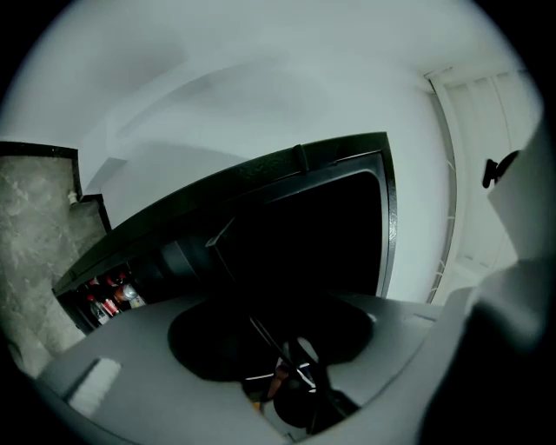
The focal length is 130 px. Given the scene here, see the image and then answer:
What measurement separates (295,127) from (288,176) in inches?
18.22

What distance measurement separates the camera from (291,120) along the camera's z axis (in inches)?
16.63

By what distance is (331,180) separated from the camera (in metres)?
0.117

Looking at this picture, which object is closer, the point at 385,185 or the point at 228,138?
the point at 385,185

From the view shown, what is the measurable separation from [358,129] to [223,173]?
668 millimetres

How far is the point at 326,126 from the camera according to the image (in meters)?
0.446

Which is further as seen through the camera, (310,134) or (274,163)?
(310,134)

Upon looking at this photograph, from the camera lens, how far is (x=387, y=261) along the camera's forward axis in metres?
0.144

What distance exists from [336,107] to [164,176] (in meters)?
0.753

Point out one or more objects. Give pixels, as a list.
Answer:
- shelf (174,265)

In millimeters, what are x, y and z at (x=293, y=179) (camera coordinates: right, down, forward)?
(13, -33, 102)

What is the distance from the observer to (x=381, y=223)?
0.130 m

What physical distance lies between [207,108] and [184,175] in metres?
0.267

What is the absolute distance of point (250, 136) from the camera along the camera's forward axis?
0.418 metres

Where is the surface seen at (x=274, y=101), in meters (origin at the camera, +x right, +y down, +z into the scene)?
(-0.012, -0.450, 0.393)

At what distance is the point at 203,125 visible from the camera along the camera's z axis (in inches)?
14.90

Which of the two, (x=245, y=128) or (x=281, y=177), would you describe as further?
(x=245, y=128)

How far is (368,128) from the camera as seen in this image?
1.546 feet
